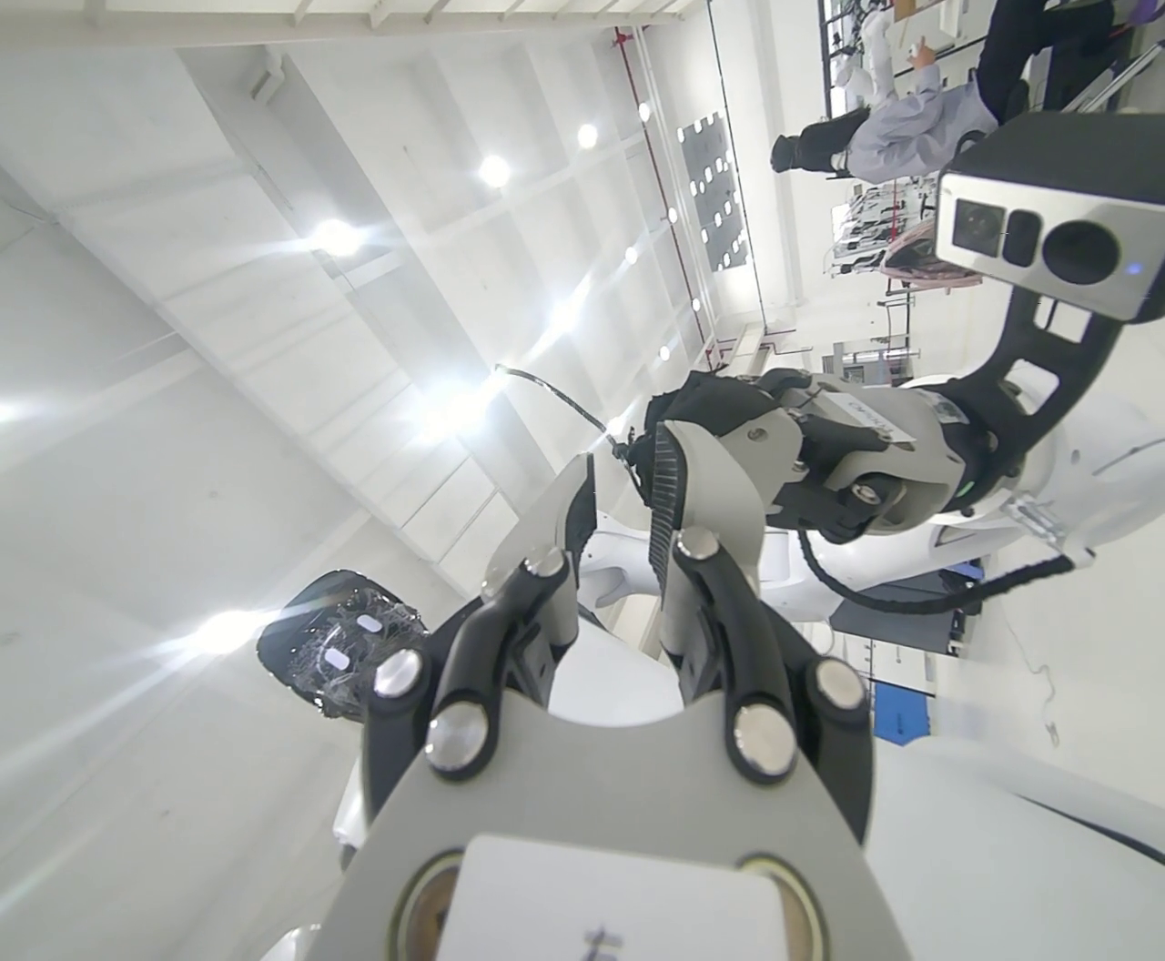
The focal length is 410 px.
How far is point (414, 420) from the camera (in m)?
4.829
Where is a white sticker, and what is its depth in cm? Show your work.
Position in the image: (523, 899)
Edge pixels: (453, 897), (779, 897)
Size in pixels = 779 - 453 = 326 px
Real size ~ 3.5 cm
Distance from the camera = focal length * real size / size in pixels = 410 * 3.5 / 326 = 4.4 cm
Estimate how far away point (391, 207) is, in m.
4.311
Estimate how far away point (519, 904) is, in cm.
4.3
